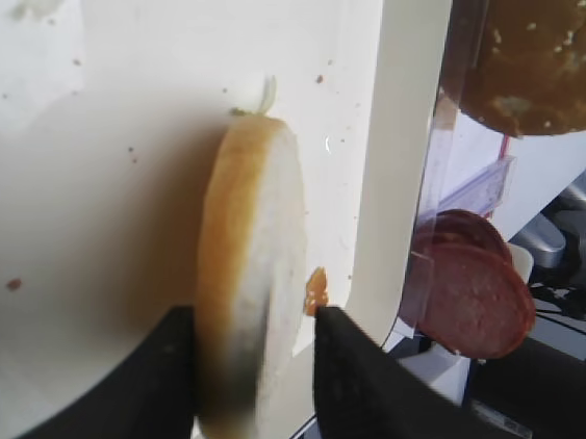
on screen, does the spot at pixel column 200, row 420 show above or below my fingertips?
below
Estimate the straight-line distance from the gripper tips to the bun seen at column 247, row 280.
0.8 inches
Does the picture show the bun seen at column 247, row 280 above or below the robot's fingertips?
above
